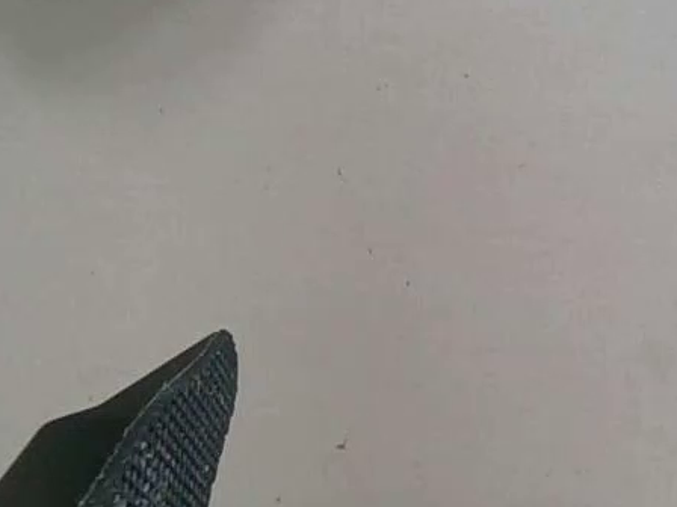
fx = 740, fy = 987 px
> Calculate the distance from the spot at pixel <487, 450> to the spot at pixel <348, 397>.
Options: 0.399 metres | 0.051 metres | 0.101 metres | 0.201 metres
0.101 metres
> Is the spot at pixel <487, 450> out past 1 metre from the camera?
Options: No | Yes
No
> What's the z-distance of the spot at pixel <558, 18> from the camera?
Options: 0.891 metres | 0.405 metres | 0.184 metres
0.405 metres
